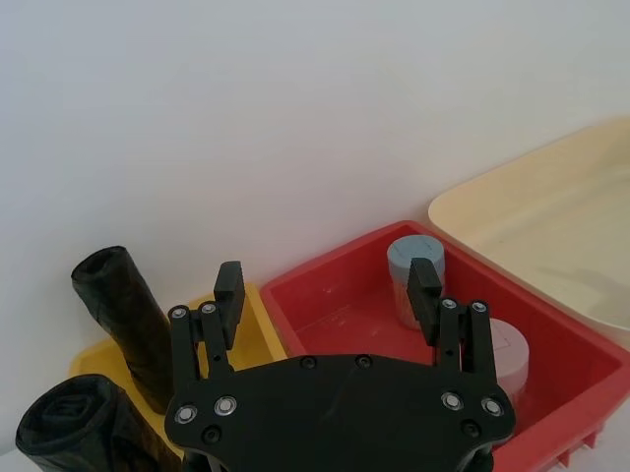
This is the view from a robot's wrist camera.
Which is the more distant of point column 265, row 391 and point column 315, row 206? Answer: Point column 315, row 206.
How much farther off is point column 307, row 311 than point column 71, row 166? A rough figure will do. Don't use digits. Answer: Eleven centimetres.
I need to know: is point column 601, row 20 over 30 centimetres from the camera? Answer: Yes.
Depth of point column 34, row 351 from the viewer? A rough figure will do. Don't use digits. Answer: Thirty-three centimetres.
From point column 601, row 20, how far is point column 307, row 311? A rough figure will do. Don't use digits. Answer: Forty-seven centimetres.
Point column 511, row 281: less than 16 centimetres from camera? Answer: No.
